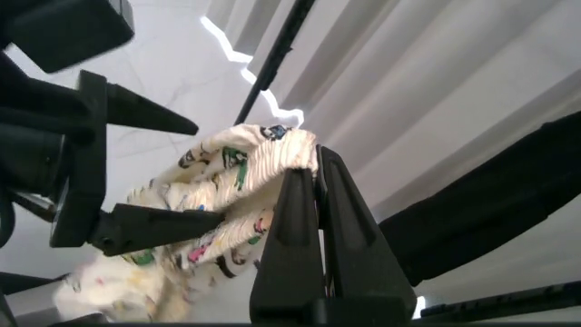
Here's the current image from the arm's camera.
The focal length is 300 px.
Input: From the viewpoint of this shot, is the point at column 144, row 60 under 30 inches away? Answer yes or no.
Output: no
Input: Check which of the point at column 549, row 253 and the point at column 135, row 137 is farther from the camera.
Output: the point at column 135, row 137
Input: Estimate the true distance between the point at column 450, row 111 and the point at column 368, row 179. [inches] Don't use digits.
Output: sixteen inches
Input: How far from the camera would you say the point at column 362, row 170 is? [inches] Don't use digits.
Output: forty-five inches
